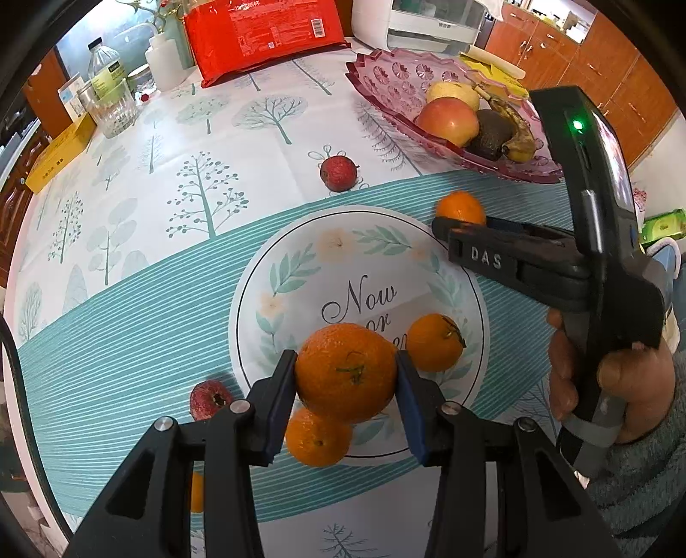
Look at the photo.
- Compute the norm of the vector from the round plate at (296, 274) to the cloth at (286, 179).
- Around 3.9 inches.
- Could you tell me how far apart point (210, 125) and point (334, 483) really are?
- Around 15.7 inches.
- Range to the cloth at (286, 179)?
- Around 9.1 inches.
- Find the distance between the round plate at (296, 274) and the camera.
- Around 7.8 inches.
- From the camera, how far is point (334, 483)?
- Around 5.9 inches.
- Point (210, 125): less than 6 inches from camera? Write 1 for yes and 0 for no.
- 0
